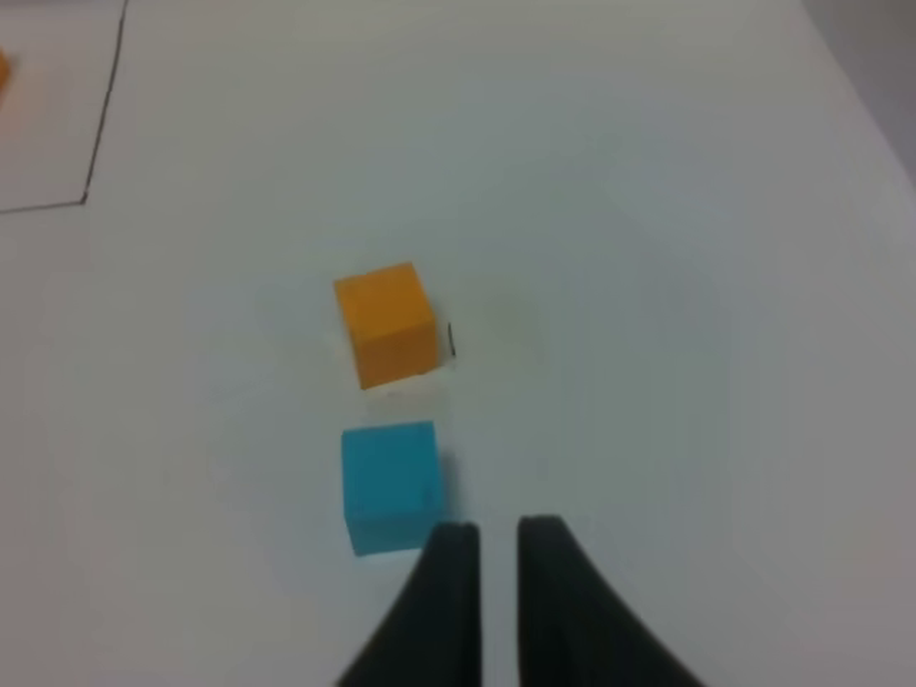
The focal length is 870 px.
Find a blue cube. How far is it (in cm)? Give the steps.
Pixel: (390, 485)
Endpoints: (384, 426), (400, 550)
Apparent span = √((400 − 384)² + (550 − 426)²) = 125 px
Physical span ≈ 5.2 cm
Distance = focal length × physical span ÷ apparent span = 870 × 5.2 ÷ 125 = 36.2 cm
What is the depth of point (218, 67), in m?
0.586
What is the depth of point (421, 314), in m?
0.402
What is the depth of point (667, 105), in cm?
55.9
